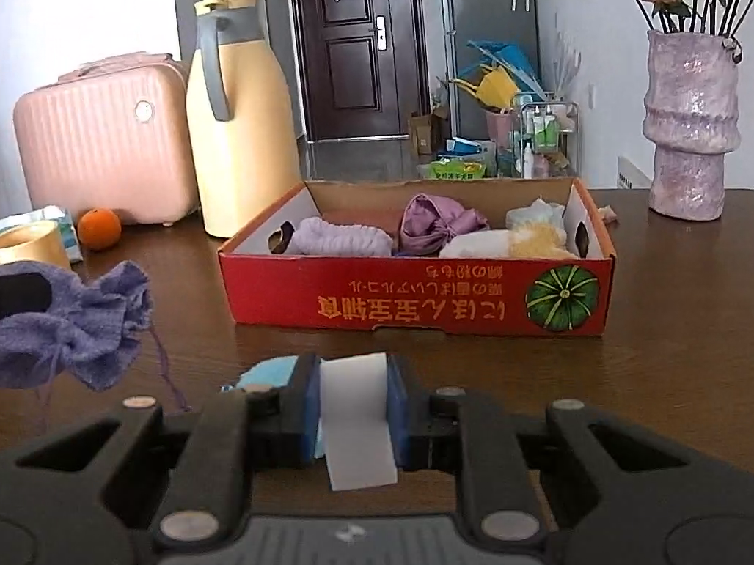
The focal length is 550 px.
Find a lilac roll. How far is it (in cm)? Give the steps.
Location: (341, 238)
Edges: (292, 236), (392, 239)
Apparent size = sqrt((392 - 292)^2 + (239 - 236)^2) = 100 px
Real size: about 10.1 cm
Depth = focal length * real size / apparent size = 550 * 10.1 / 100 = 55.5 cm
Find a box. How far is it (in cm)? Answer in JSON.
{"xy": [418, 301], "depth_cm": 43.1}
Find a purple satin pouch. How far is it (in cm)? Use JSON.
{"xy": [429, 220], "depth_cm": 58.7}
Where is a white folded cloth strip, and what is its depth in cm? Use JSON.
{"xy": [354, 420], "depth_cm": 13.7}
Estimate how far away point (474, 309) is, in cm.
42.2
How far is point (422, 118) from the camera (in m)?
4.21
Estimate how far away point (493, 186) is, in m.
0.60
